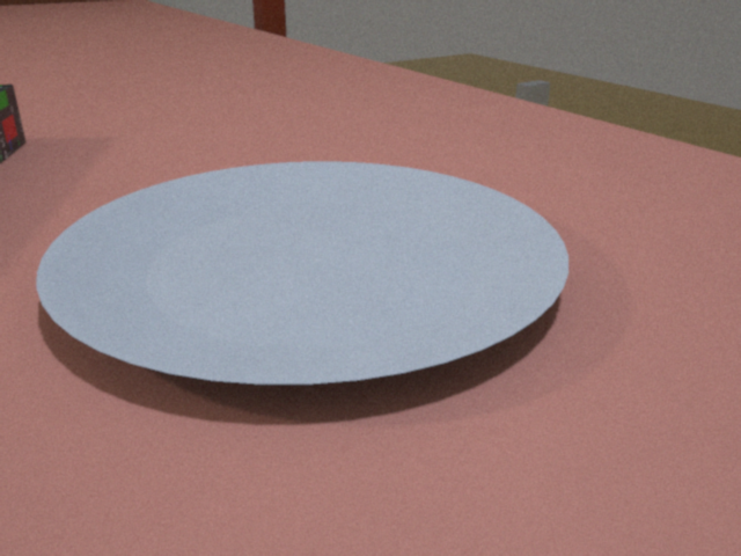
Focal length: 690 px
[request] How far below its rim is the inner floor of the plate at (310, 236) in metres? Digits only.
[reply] 0.014
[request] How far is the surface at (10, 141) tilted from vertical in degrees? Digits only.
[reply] 0
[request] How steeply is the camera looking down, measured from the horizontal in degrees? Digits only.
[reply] 27
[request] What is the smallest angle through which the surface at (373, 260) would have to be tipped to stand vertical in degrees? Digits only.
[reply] 90
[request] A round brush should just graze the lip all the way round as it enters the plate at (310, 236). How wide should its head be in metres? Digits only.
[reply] 0.244
